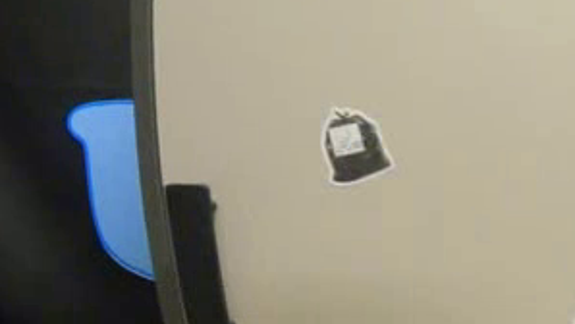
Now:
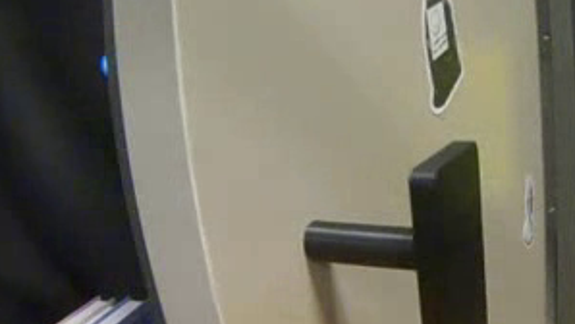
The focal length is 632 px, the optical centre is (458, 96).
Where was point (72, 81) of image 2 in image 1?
[31, 138]
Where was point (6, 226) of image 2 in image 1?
out of view
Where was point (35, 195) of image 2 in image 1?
out of view
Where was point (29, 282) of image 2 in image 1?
out of view
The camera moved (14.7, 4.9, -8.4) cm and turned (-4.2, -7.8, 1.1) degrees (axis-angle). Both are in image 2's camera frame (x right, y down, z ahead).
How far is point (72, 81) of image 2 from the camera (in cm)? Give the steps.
Same point in image 1: (31, 138)
Lens distortion: too large to triangulate
Depth by eye: about 94.6 cm
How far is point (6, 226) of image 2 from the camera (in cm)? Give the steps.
Same point in image 1: out of view, so can't triangulate
Depth by eye: about 94.6 cm
